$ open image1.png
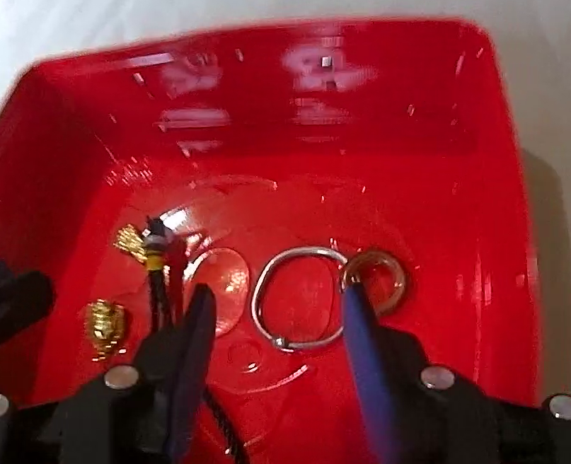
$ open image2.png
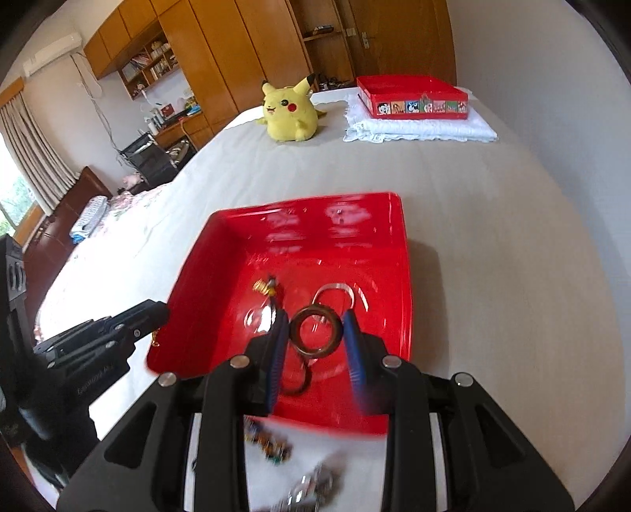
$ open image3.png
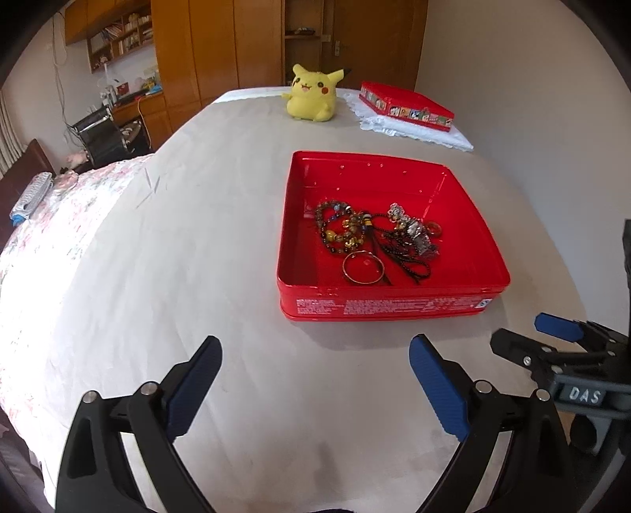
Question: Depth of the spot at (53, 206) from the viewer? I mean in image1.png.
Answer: Around 23.9 cm.

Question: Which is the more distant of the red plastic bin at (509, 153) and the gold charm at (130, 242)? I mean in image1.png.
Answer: the gold charm

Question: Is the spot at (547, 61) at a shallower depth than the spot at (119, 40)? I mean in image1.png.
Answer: Yep.

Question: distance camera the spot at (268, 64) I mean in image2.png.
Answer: Looks like 144.7 cm.

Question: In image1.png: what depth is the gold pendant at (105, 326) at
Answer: I'd say 19.5 cm.

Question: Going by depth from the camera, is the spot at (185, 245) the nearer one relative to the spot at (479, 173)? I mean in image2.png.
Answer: Nope.

